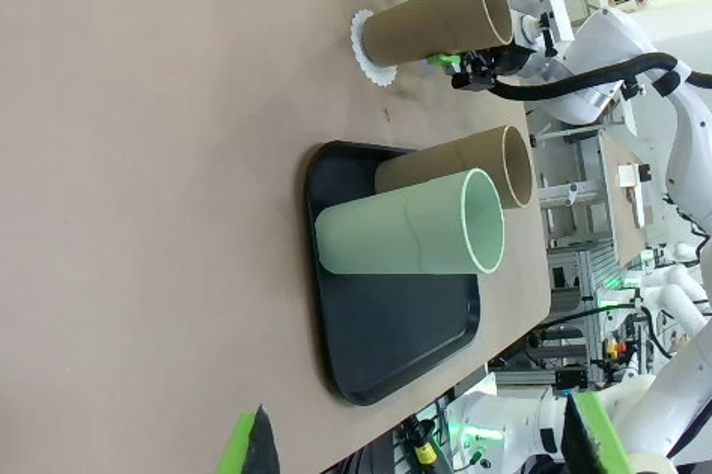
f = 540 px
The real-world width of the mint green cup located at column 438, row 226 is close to 0.072 m.
